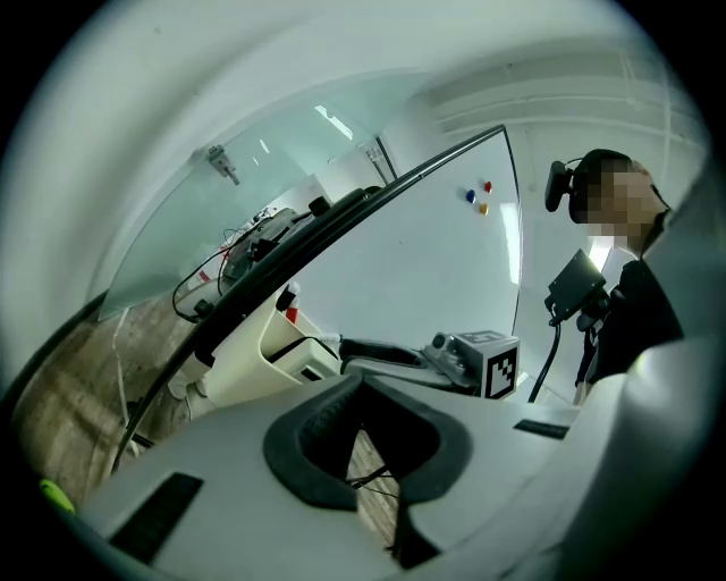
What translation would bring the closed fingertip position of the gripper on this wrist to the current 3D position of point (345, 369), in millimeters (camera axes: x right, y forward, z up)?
(-23, 25, -13)

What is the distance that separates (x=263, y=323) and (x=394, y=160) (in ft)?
6.566

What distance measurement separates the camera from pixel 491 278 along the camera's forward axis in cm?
47.2

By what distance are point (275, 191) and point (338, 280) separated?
1.271m

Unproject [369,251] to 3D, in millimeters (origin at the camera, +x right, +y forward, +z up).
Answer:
(8, 249, 57)

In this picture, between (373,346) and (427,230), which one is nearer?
(373,346)

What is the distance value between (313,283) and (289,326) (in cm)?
7.3

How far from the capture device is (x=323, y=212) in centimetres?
19.6

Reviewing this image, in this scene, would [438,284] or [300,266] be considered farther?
[438,284]

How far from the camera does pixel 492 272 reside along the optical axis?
0.464m

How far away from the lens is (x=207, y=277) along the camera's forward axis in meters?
1.190

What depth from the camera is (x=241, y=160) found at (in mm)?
572

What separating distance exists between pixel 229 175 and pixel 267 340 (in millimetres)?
853

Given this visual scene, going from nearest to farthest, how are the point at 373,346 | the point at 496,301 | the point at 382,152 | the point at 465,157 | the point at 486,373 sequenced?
the point at 486,373
the point at 373,346
the point at 465,157
the point at 496,301
the point at 382,152

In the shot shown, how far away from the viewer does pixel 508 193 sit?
1.300 feet

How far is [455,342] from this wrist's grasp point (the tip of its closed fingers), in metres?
0.123

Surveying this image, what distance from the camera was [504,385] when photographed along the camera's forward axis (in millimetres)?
131

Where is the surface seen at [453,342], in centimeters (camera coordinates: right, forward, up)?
(10.5, 18.3, -6.2)

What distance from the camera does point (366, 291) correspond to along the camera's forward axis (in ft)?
0.880

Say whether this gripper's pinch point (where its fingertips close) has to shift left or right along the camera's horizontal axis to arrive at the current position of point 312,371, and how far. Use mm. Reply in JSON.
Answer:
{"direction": "left", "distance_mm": 57}

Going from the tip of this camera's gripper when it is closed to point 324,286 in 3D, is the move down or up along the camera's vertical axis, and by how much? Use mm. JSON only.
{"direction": "up", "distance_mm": 58}

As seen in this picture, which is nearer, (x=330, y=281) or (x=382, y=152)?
(x=330, y=281)

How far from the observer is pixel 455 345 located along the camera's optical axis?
0.181m

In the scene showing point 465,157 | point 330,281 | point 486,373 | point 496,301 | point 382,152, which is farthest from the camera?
point 382,152

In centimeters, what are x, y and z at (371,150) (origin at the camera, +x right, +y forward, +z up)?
(8.9, 160.1, 155.6)

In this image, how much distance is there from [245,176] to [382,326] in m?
1.004

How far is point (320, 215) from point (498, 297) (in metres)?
0.682
